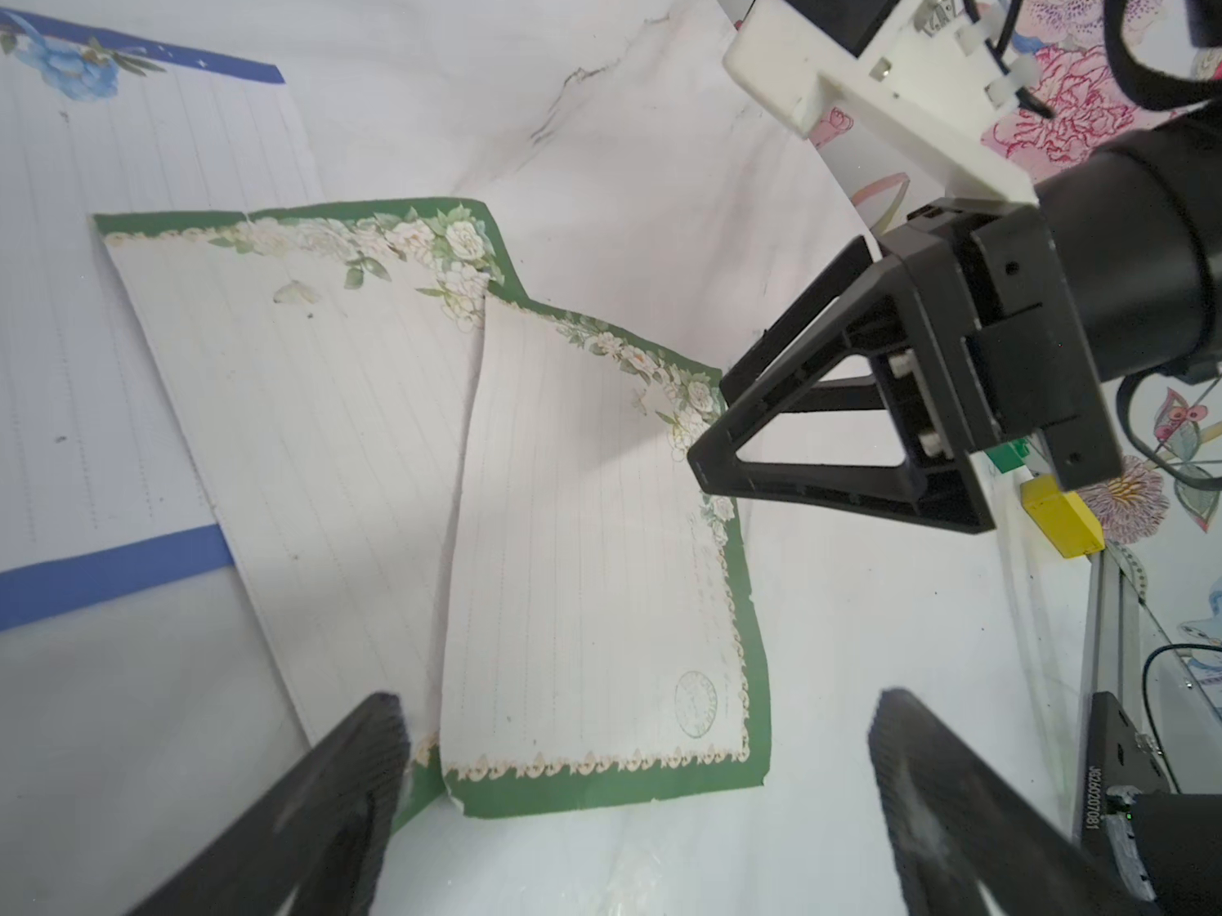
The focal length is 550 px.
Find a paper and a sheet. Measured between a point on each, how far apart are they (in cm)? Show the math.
Paper: pixel (604, 659), depth ≈ 18.0 cm
Sheet: pixel (310, 315), depth ≈ 17.1 cm
Offset in the image plane ≈ 13.8 cm
Depth offset = 18.0 - 17.1 = 0.9 cm
Distance = sqrt(offset in the image plane^2 + depth offset^2) = sqrt(13.8^2 + 0.9^2) = 13.8 cm
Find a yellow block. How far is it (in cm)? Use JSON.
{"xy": [1062, 512], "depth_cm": 44.0}
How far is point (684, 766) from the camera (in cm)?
18.1
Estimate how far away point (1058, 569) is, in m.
0.441
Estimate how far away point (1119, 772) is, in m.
0.330
